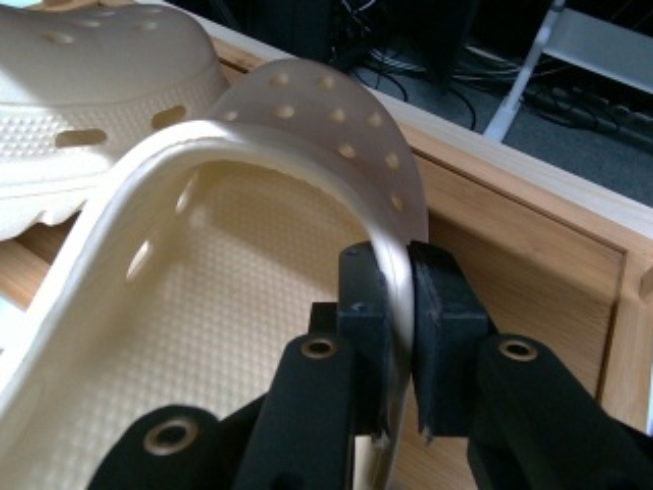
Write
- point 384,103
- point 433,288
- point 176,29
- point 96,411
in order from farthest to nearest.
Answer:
1. point 384,103
2. point 176,29
3. point 96,411
4. point 433,288

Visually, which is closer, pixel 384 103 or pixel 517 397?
pixel 517 397

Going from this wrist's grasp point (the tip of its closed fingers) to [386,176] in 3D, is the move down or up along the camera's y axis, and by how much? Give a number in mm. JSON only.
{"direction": "up", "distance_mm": 28}

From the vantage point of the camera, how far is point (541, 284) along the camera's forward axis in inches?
8.93

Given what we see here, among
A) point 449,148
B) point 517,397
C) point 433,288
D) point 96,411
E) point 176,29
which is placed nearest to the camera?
point 517,397

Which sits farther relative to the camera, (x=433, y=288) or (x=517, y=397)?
(x=433, y=288)

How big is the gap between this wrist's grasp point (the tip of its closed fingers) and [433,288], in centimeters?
3.1

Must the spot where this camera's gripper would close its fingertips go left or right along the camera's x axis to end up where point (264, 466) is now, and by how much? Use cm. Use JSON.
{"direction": "left", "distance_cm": 2.1}

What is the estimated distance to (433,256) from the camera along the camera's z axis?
9.4 cm

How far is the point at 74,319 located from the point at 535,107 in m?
2.019

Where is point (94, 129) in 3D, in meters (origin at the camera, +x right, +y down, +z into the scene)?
(-0.090, -0.045, 0.177)

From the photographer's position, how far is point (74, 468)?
4.78 inches

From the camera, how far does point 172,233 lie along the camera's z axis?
0.182 metres

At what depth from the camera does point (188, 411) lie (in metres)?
0.061

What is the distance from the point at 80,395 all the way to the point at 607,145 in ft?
6.545

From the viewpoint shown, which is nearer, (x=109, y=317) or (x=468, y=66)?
(x=109, y=317)

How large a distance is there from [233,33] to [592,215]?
13.14 inches

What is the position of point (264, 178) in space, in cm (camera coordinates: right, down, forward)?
(-2.7, -2.9, 19.6)

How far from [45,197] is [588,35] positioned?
6.016 feet

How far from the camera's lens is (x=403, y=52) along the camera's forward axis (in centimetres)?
187.5

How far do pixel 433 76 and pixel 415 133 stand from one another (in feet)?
4.722

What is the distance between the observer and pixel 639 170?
1603 mm

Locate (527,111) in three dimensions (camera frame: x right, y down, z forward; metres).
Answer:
(0.827, -0.550, 1.778)

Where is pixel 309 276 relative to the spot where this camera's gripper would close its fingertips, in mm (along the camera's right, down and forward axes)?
(-22, 7, 80)

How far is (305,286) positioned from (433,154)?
0.145 meters

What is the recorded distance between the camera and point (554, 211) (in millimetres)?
262

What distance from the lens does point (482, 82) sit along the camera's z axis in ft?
5.927
